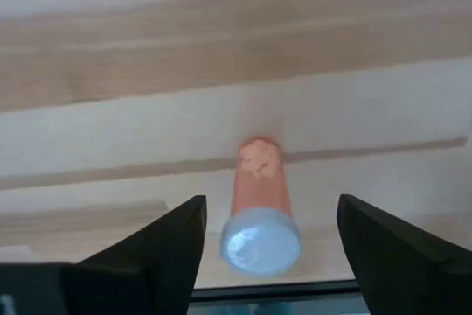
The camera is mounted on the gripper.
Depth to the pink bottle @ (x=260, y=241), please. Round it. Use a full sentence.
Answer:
The pink bottle is at a depth of 4 in.
